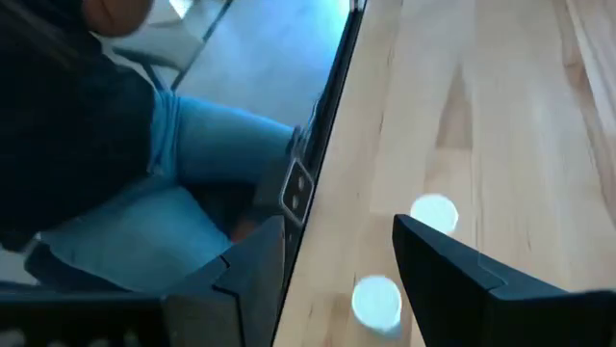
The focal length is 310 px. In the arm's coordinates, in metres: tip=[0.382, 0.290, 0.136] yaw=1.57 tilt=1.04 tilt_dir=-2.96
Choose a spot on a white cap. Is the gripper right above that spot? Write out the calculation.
White cap: pixel (377, 298)
Where the gripper would land: (376, 291)
Gap right in the image ≈ 0.001 m
Gap up in the image ≈ -0.003 m
Image right, in the arm's axes = (cos(yaw), sin(yaw)) = (cos(1.57), sin(1.57)) = (0.001, 1.000)
Image up, in the arm's axes = (-sin(yaw), cos(yaw)) = (-1.000, 0.001)
Move = gap right · image right + gap up · image up = 0.001 · (0.001, 1.000) + (-0.003) · (-1.000, 0.001) = (0.003, 0.001) m
Target = tip + move = (0.382, 0.290) + (0.003, 0.001) = (0.385, 0.291) m
Length of the move = √(0.003² + 0.001²) = 0.003 m
Lined up (within 0.02 m)? 0.003 < 0.02, so yes
